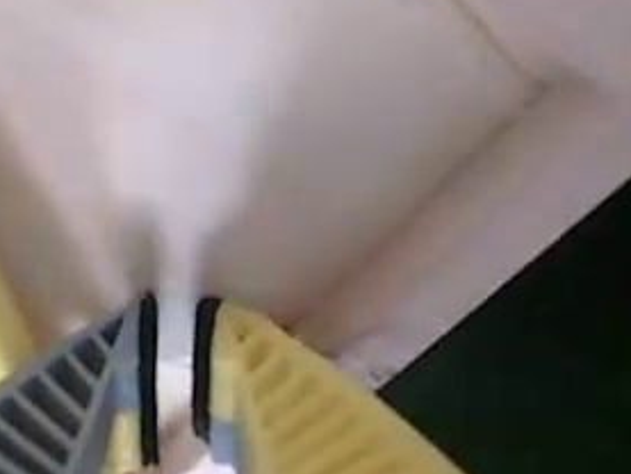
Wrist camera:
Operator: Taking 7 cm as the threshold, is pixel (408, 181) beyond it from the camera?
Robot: Yes.
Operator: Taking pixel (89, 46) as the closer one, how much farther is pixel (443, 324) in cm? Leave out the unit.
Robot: 2.5
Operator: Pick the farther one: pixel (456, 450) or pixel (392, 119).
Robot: pixel (456, 450)
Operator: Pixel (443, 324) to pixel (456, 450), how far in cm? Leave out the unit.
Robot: 2.7
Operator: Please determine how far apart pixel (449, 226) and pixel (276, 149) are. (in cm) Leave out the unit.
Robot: 1.9
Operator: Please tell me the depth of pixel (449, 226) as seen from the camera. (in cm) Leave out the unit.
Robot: 10.1
